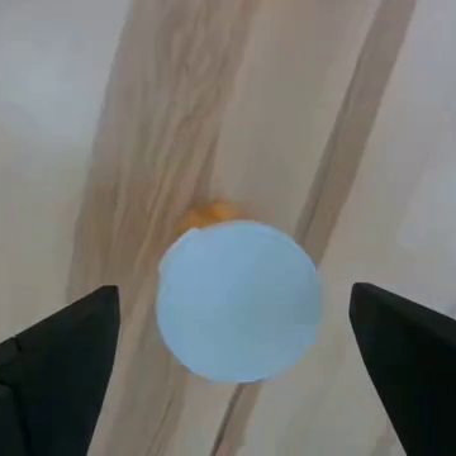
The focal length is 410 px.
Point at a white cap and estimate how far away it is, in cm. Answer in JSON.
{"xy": [240, 302], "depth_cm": 11.4}
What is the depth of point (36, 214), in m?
0.169
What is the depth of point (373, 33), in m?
0.162
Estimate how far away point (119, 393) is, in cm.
19.0
